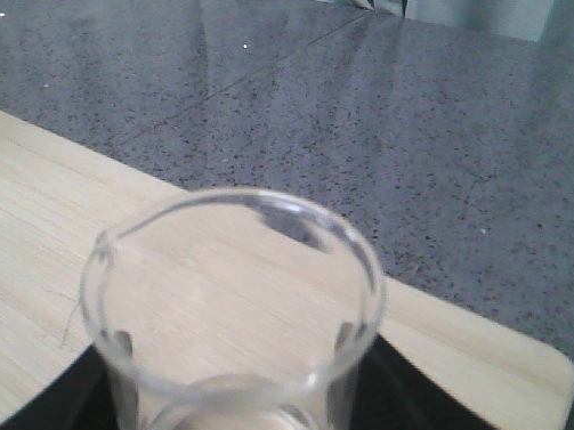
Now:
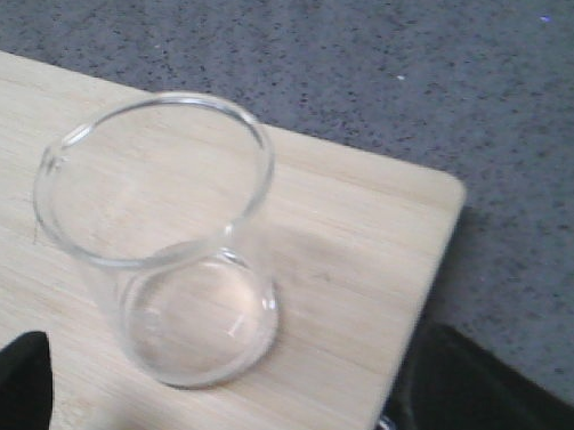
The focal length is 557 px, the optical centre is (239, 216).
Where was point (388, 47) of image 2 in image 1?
[468, 197]
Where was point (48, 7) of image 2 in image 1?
[123, 109]
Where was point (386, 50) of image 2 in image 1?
[466, 201]
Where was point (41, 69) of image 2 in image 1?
[107, 163]
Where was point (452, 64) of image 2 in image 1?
[540, 226]
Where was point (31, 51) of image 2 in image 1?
[99, 147]
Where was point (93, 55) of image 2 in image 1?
[159, 159]
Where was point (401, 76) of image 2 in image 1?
[483, 230]
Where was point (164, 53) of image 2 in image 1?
[231, 167]
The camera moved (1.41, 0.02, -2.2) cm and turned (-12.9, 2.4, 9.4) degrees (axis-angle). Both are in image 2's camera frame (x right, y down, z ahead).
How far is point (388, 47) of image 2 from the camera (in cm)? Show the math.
In image 1: (468, 197)
Lens distortion: small
Corrected for the turn = (468, 197) rotated by (12.9, -2.4, -9.4) degrees = (433, 33)
Disparity in x = 433 - 388 = 45 px
Pixels from centre = 433 - 239 = 194 px
Depth = (focal length · move right - pixels from centre · move ahead) / disparity = (557 · 1.41 - 194 · (-2.2)) / 45 = (785.37 - (-426.8)) / 45 = 1212.17 / 45 = 26.9 cm
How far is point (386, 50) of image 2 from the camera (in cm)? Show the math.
In image 1: (466, 201)
Lens distortion: small
Corrected for the turn = (466, 201) rotated by (12.9, -2.4, -9.4) degrees = (432, 38)
Disparity in x = 432 - 386 = 46 px
Pixels from centre = 432 - 239 = 193 px
Depth = (focal length · move right - pixels from centre · move ahead) / disparity = (557 · 1.41 - 193 · (-2.2)) / 46 = (785.37 - (-424.6)) / 46 = 1209.97 / 46 = 26.3 cm
